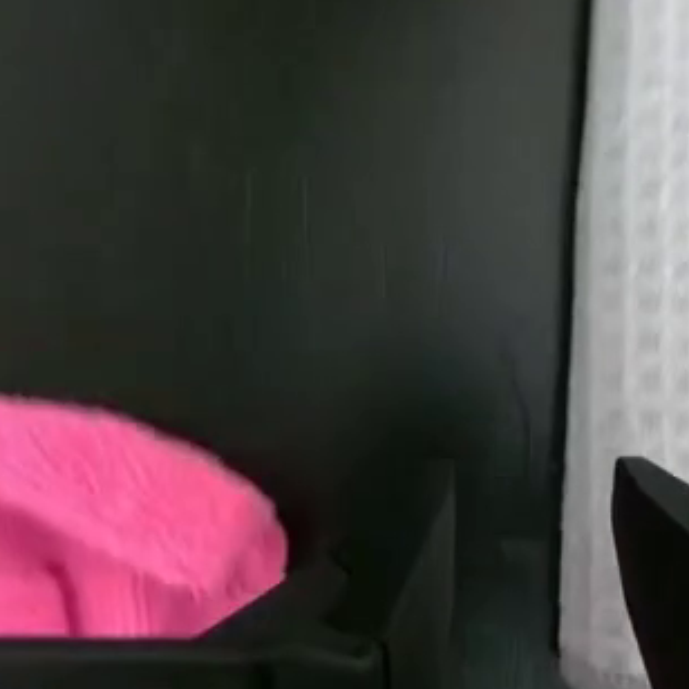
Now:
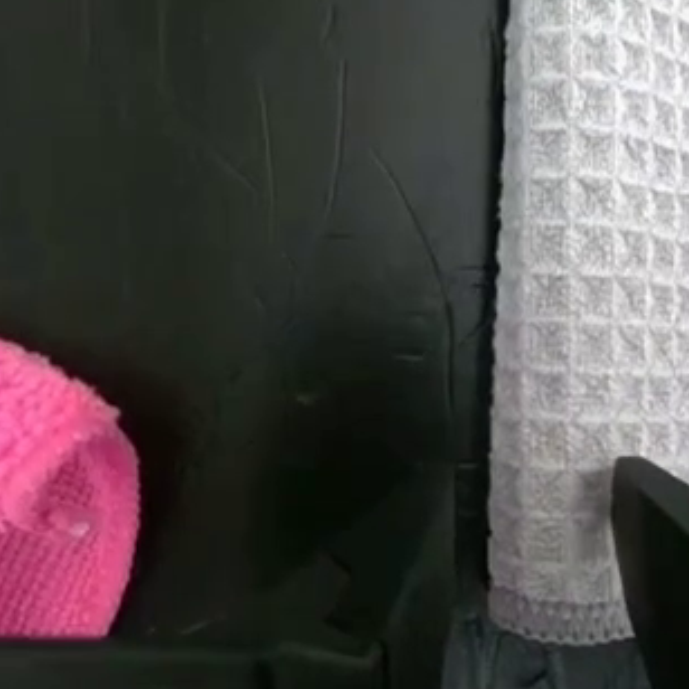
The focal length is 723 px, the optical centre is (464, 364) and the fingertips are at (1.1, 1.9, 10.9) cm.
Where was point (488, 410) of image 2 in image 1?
[562, 471]
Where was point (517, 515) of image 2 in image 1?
[589, 600]
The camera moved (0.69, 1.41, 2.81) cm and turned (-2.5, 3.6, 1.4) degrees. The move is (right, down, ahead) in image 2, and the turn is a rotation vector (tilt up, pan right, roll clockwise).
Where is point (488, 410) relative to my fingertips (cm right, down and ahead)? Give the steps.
In image 1: (562, 471)
Lens distortion: small
Without the rotation = (562, 471) rotated by (2.5, -3.6, -1.4) degrees = (518, 437)
Shift in x = 518 - 488 = 30 px
Pixels from centre = 518 - 464 = 54 px
Depth = (focal length * move right - pixels from centre * move ahead) / shift = (723 * 0.69 - 54 * 2.81) / 30 = (498.87 - 151.74) / 30 = 347.13 / 30 = 11.6 cm
Right of the camera = (x - centre x) * depth / focal length = (488 - 464) * 11.6 / 723 = 0.4 cm
Down from the camera = (y - centre y) * depth / focal length = (410 - 364) * 11.6 / 723 = 0.7 cm
Offset = (right, down, depth) - fingertips = (0.4, 0.7, 11.6) - (1.1, 1.9, 10.9) = (-0.7, -1.2, 0.7) cm
Between the fingers? maybe
